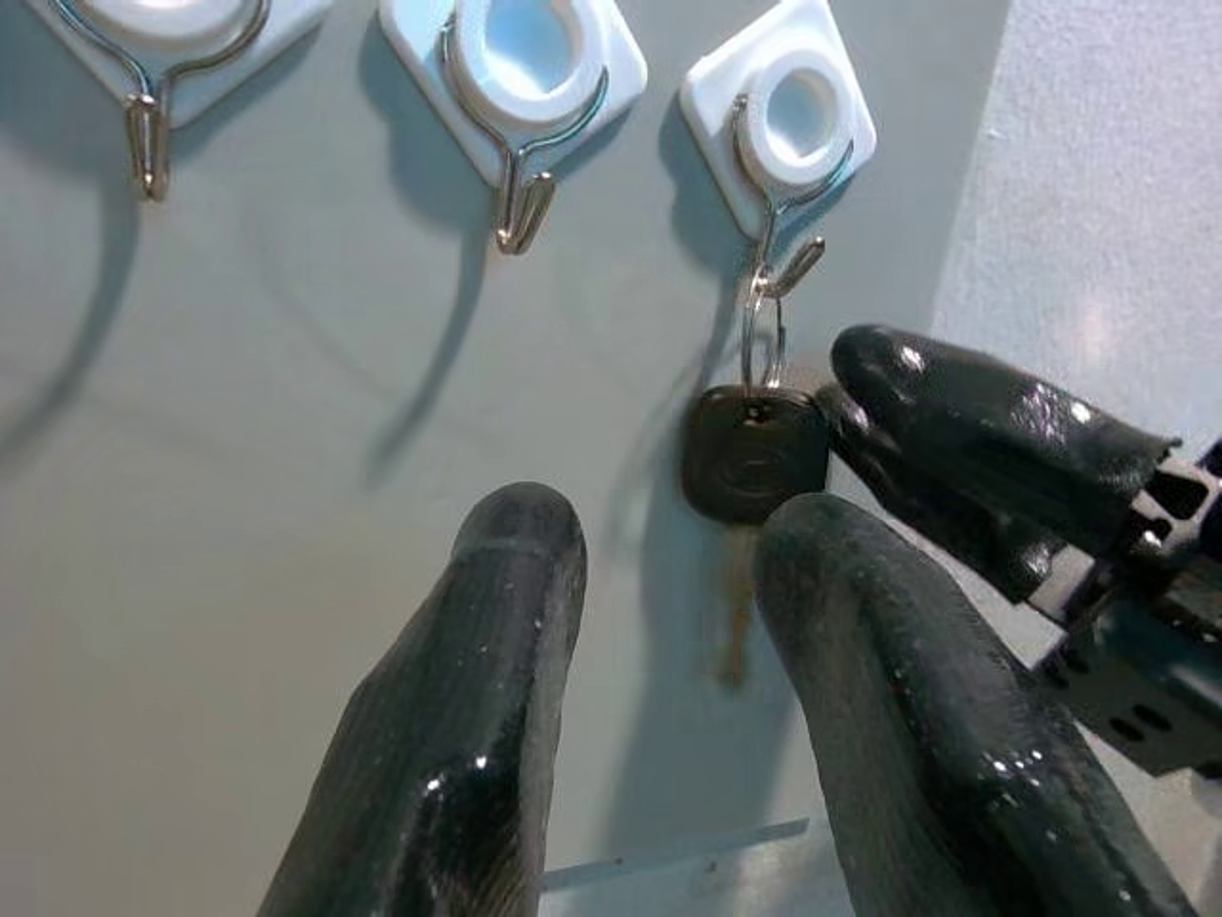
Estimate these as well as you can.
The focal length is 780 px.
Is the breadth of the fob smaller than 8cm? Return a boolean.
true
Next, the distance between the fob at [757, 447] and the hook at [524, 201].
around 7.5cm
